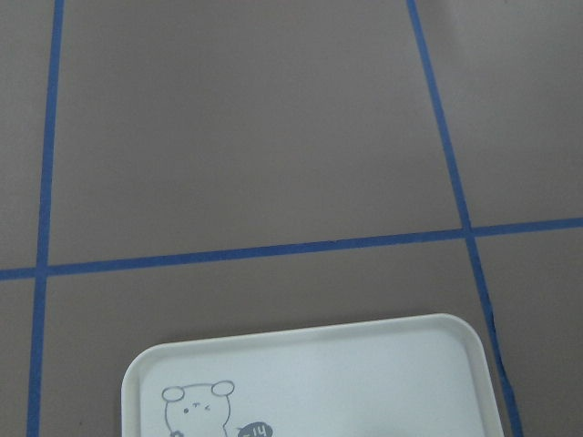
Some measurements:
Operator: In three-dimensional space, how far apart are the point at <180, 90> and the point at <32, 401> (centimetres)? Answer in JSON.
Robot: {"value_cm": 31.7}
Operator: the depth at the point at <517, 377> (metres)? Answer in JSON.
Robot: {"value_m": 0.378}
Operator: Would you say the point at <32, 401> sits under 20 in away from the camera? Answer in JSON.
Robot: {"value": true}
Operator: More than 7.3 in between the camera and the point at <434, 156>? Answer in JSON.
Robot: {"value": true}
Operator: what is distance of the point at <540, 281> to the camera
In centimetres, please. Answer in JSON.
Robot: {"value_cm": 40.5}
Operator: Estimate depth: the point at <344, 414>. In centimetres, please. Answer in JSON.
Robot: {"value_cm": 36.0}
